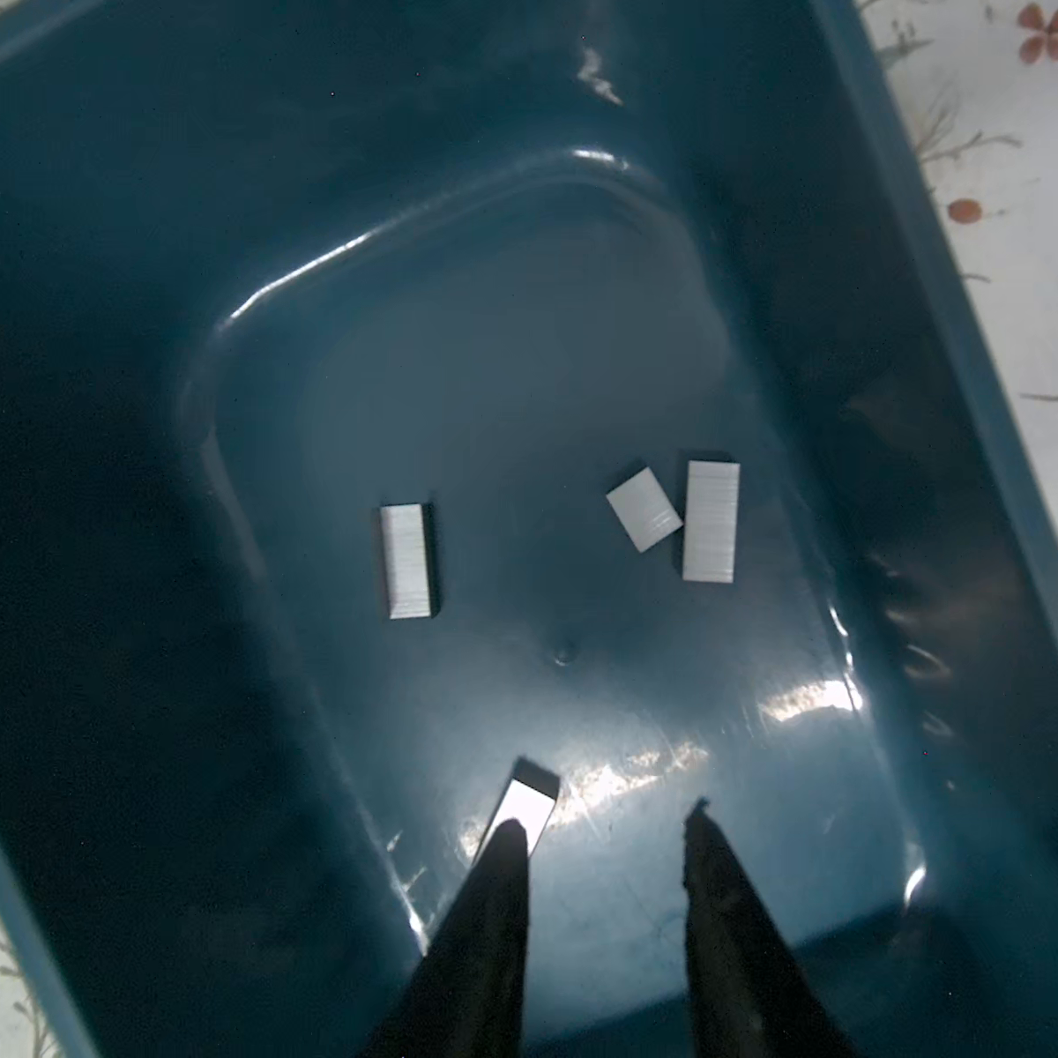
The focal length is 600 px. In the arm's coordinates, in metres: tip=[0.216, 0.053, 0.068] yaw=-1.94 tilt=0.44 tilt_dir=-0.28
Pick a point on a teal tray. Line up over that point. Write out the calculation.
Teal tray: at (68, 275)
Spot straight below the gripper: (610, 720)
Gap right in the picture ≈ -0.100 m
Gap up in the picture ≈ 0.092 m
Picture right, in the arm's axes = (cos(yaw), sin(yaw)) = (cos(-1.94), sin(-1.94)) = (-0.361, -0.933)
Picture up, in the arm's axes = (-sin(yaw), cos(yaw)) = (0.933, -0.361)
Move = gap right · picture right + gap up · picture up = -0.100 · (-0.361, -0.933) + 0.092 · (0.933, -0.361) = (0.122, 0.060) m
Goal = tip + move = (0.216, 0.053) + (0.122, 0.060) = (0.338, 0.113) m
Length of the move = √(0.122² + 0.060²) = 0.136 m
Lined up already (within 0.02 m)? 0.136 ≥ 0.02, so no
